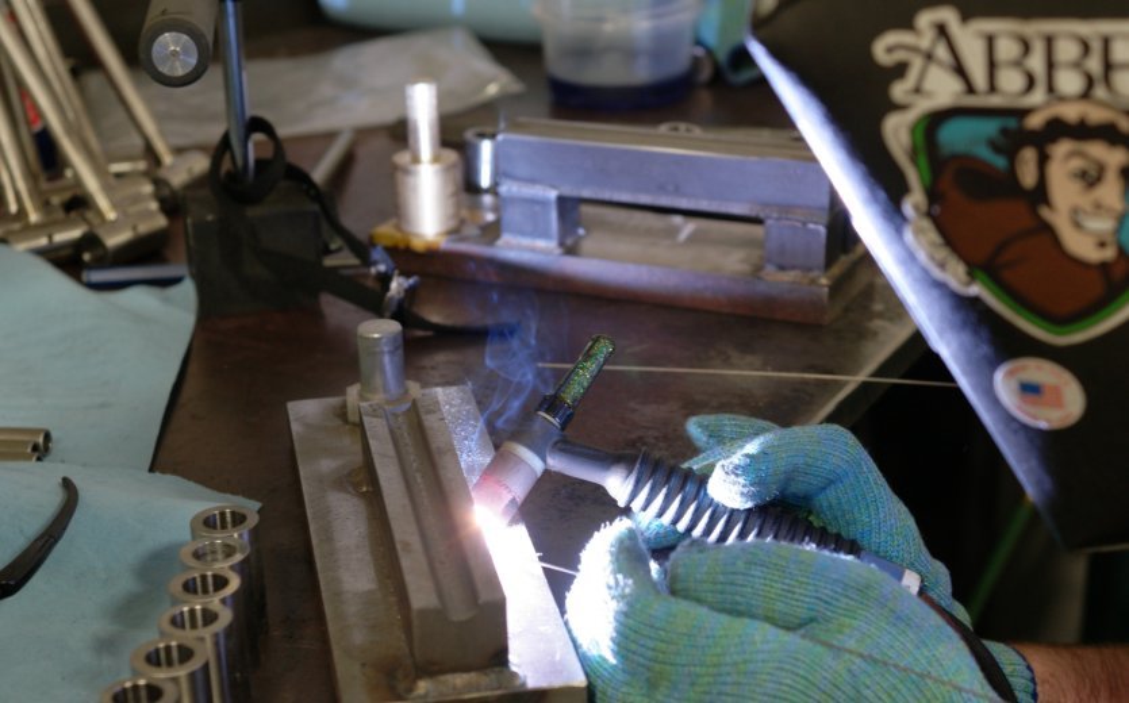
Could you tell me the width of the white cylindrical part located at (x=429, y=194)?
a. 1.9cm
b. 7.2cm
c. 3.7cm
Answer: c.
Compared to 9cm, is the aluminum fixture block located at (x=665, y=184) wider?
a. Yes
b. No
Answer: b.
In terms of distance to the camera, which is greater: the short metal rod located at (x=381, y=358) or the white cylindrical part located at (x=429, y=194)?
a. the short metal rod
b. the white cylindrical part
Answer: b.
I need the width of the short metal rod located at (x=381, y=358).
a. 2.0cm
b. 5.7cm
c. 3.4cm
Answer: a.
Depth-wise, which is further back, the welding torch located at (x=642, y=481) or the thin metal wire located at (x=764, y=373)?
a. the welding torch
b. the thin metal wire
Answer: b.
